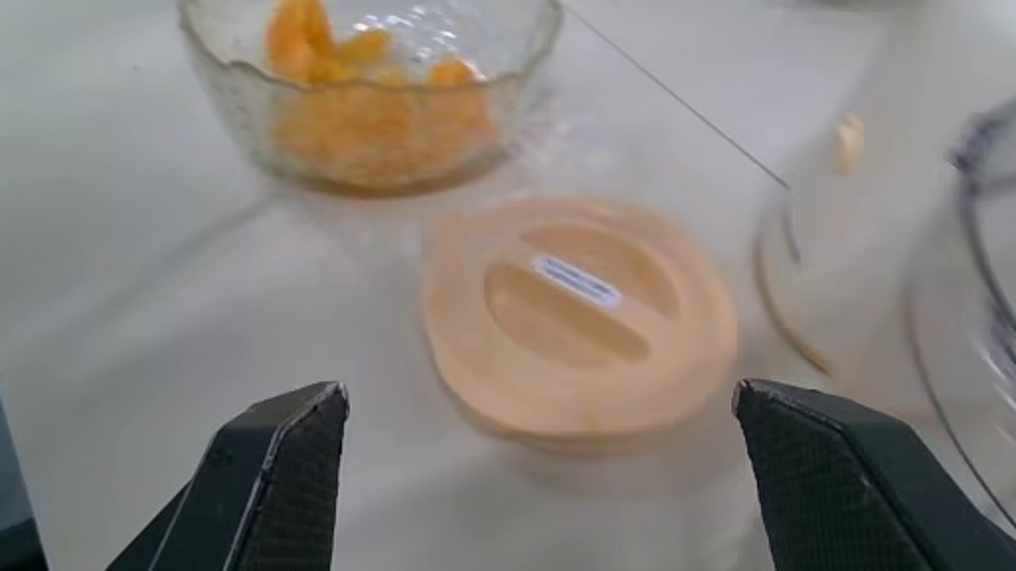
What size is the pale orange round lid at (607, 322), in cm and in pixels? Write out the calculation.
Physical size ≈ 12.4 cm
Edge pixels: (423, 322), (736, 322)
Size in pixels = 736 − 423 = 313 px
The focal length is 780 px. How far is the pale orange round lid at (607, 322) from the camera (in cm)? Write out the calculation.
Depth = focal length × physical size / size in pixels = 780 × 12.4 / 313 = 30.9 cm
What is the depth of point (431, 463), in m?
0.282
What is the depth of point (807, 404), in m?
0.087
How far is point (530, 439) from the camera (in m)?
0.289
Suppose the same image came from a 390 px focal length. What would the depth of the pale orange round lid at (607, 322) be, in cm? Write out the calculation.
Depth = focal length × physical size / size in pixels = 390 × 12.4 / 313 = 15.5 cm
